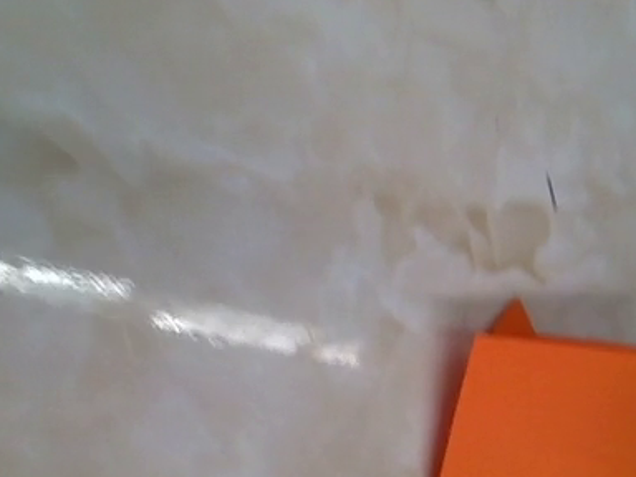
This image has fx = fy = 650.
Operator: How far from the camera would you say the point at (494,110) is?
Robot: 0.219m
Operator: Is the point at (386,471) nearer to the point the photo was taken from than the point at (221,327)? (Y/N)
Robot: N
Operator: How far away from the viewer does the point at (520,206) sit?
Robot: 0.227m
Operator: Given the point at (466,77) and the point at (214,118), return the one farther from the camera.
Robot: The point at (466,77)
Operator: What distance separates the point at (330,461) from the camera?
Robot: 0.187m
